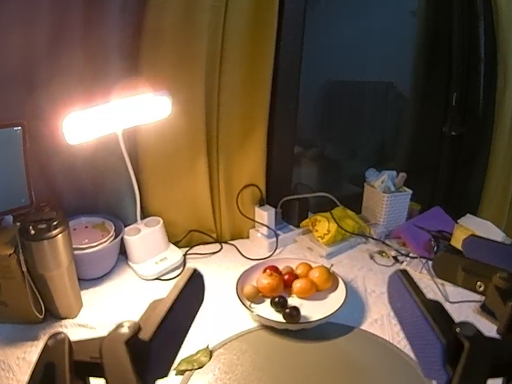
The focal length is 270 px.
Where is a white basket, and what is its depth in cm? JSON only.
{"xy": [388, 210], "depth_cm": 64.1}
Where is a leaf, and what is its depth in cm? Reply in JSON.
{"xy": [198, 360], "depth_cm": 29.1}
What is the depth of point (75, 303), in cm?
30.1
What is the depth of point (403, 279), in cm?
10.3
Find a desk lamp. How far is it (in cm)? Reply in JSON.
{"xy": [153, 258], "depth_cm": 47.2}
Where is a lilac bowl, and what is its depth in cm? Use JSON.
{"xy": [94, 262], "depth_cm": 36.9}
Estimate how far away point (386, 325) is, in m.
0.381
